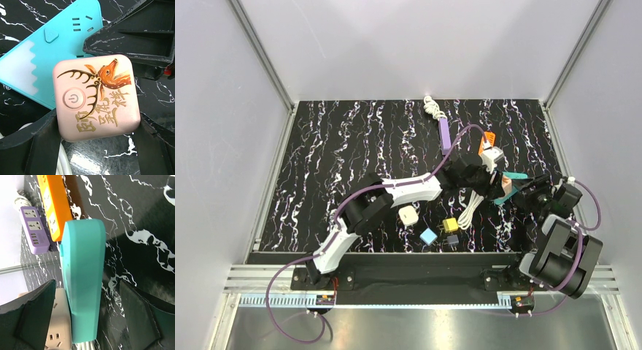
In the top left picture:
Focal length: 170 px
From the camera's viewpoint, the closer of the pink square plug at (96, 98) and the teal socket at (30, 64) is the pink square plug.
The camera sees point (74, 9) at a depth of 7.4 inches.
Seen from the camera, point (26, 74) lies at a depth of 6.9 inches.
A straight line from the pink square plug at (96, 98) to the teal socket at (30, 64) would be 3.6 inches long.
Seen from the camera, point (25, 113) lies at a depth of 8.5 inches.
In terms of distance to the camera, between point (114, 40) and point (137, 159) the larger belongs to point (137, 159).
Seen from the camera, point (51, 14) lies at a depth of 10.3 inches.
